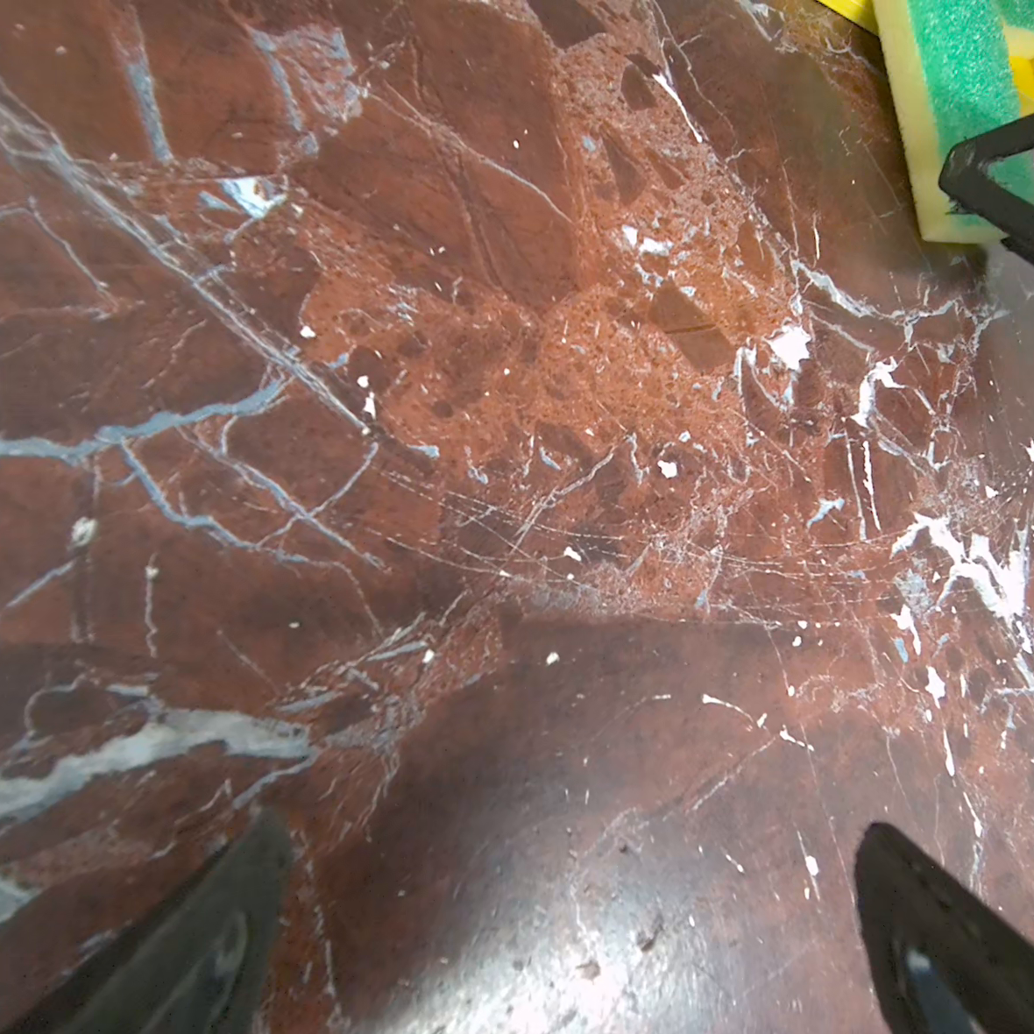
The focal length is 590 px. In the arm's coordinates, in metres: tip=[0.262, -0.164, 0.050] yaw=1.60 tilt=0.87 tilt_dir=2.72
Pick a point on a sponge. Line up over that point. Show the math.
Sponge: pixel (941, 38)
Going straight down, the gripper lands at: (479, 818)
Gap right in the picture ≈ 0.197 m
Gap up in the picture ≈ 0.298 m
Picture right, in the arm's axes = (cos(yaw), sin(yaw)) = (cos(1.60), sin(1.60)) = (-0.029, 1.000)
Picture up, in the arm's axes = (-sin(yaw), cos(yaw)) = (-1.000, -0.029)
Move = gap right * picture right + gap up * picture up = 0.197 * (-0.029, 1.000) + 0.298 * (-1.000, -0.029) = (-0.304, 0.188) m
New position = tip + move = (0.262, -0.164) + (-0.304, 0.188) = (-0.042, 0.024) m
Distance to move = sqrt((-0.304)^2 + 0.188^2) = 0.357 m
Lined up before the move (within 0.02 m)? 0.357 >= 0.02, so no
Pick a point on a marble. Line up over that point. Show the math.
Marble: pixel (386, 425)
Going straight down, the gripper lands at: (479, 818)
Gap right in the picture ≈ -0.027 m
Gap up in the picture ≈ 0.082 m
Picture right, in the arm's axes = (cos(yaw), sin(yaw)) = (cos(1.60), sin(1.60)) = (-0.029, 1.000)
Picture up, in the arm's axes = (-sin(yaw), cos(yaw)) = (-1.000, -0.029)
Move = gap right * picture right + gap up * picture up = -0.027 * (-0.029, 1.000) + 0.082 * (-1.000, -0.029) = (-0.081, -0.029) m
New position = tip + move = (0.262, -0.164) + (-0.081, -0.029) = (0.181, -0.193) m
Distance to move = sqrt((-0.081)^2 + (-0.029)^2) = 0.086 m
Lined up before the move (within 0.02 m)? 0.086 >= 0.02, so no
